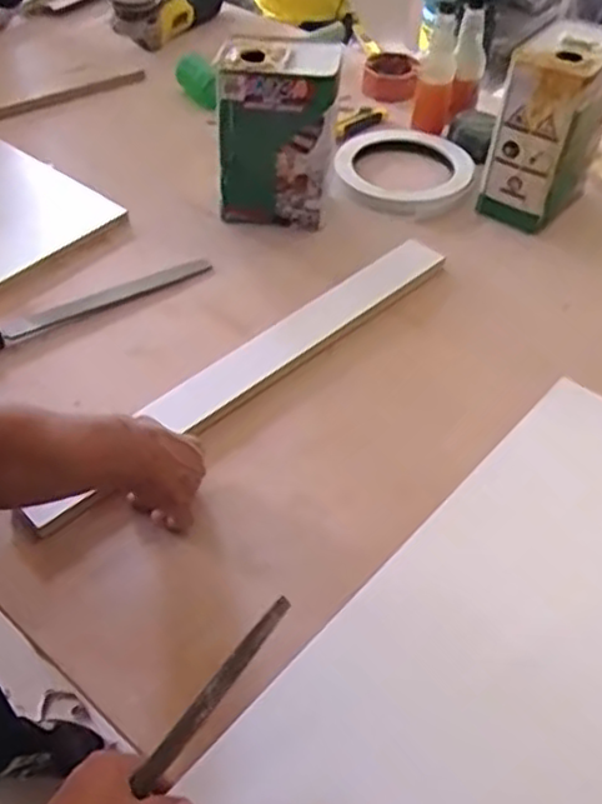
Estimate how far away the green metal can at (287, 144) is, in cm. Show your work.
Endpoints: (283, 37), (268, 224)
Real span ≈ 25.8 cm
Span in pixels = √((283 - 268)² + (224 - 37)²) = 188 px
Focal length ≈ 810 px
Depth = focal length × real span / span in pixels = 810 × 25.8 / 188 = 111.2 cm
